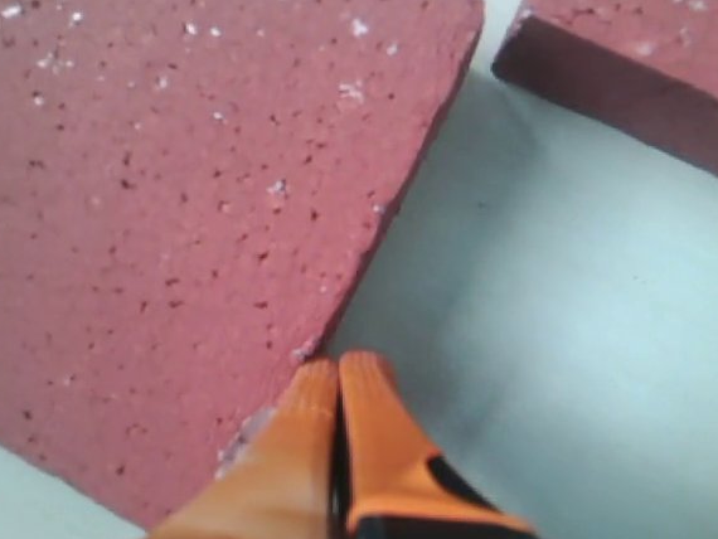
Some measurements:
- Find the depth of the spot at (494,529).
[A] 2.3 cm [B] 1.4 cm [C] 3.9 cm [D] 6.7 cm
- [D] 6.7 cm
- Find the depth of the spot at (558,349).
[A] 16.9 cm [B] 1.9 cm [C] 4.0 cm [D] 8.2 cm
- [A] 16.9 cm
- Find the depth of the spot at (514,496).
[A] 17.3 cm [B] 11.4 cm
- [A] 17.3 cm
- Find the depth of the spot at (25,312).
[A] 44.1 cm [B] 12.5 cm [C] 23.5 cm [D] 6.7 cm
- [B] 12.5 cm
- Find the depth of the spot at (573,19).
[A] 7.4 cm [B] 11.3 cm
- [B] 11.3 cm
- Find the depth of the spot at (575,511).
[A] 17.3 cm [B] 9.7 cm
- [A] 17.3 cm
